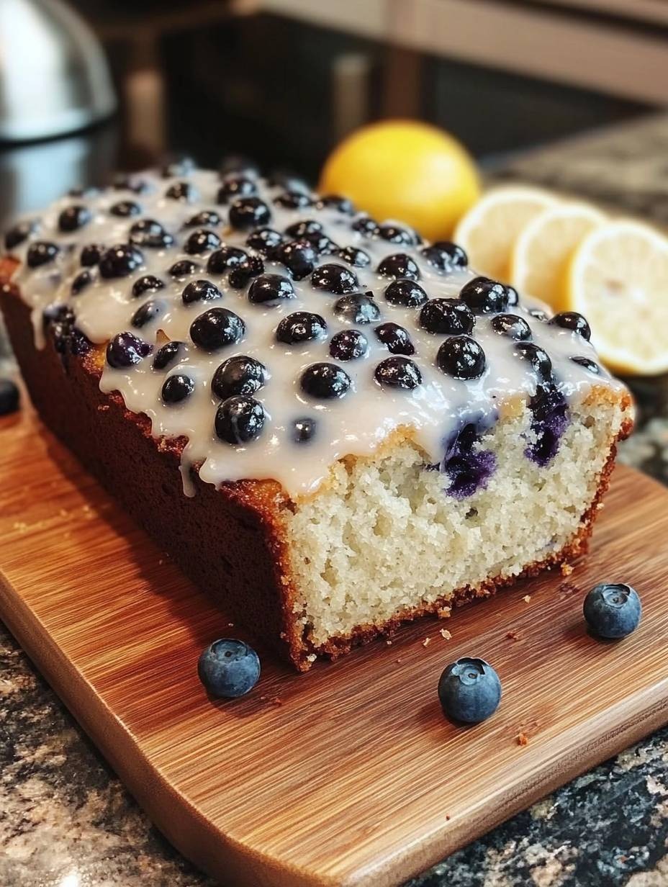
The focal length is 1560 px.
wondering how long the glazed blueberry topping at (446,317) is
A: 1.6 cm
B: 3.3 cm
A
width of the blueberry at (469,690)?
1.7 cm
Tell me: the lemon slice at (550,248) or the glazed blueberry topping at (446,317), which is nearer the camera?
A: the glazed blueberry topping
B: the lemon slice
A
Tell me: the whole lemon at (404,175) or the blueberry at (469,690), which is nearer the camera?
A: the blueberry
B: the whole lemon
A
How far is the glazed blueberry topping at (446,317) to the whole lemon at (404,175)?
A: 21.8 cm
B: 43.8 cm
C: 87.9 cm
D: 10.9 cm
A
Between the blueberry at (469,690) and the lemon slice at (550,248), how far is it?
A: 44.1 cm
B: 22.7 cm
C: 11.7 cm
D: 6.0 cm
B
